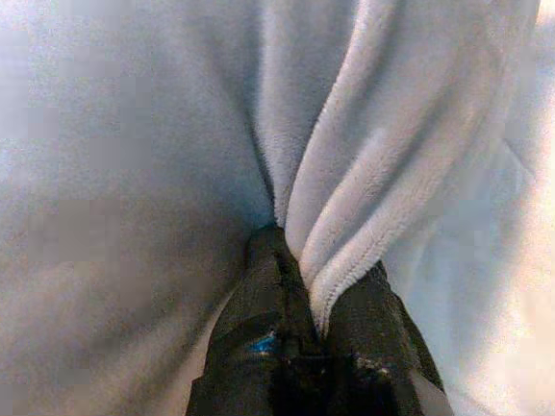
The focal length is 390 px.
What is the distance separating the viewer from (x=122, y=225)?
78mm

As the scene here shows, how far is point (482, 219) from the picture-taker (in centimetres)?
19.9

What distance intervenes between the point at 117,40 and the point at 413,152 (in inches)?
2.26

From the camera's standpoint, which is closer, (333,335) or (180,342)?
(333,335)

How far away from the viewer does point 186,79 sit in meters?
0.076

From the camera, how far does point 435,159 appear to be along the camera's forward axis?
0.070 meters

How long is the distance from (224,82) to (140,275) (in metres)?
0.043

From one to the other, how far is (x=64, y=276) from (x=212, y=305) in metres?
0.034

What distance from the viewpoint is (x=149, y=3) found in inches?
2.77

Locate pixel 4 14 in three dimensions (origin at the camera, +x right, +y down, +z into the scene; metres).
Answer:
(-0.050, -0.035, 0.071)

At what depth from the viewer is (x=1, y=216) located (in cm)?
6.8

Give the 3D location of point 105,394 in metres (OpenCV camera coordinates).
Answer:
(-0.032, 0.035, 0.072)

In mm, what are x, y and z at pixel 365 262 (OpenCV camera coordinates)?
(15, 9, 67)

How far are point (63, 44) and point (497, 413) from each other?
0.635ft

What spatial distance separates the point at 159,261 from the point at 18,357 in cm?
2.9

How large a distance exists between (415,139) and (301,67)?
2.5cm

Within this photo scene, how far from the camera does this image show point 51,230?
71mm

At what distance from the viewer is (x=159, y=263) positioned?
0.275 feet

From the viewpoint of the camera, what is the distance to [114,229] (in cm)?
7.7
